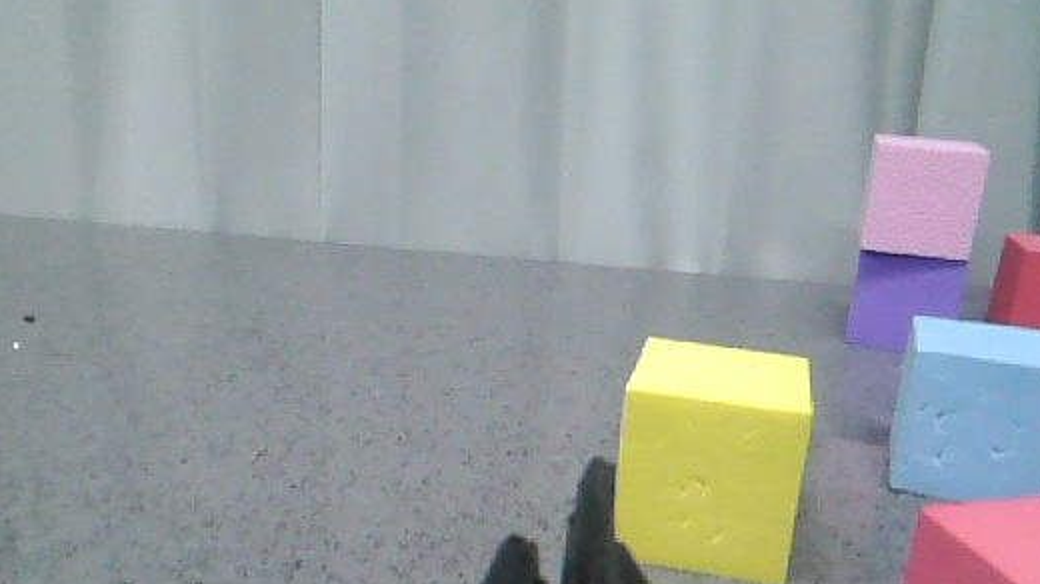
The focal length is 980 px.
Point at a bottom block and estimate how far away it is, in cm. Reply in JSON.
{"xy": [899, 287], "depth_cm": 58.5}
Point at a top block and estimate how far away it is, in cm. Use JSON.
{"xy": [925, 193], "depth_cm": 55.9}
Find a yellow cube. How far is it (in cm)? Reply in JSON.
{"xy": [717, 423], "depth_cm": 31.5}
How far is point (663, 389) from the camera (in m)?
0.32
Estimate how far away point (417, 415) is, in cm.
44.6
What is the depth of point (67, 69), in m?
0.74
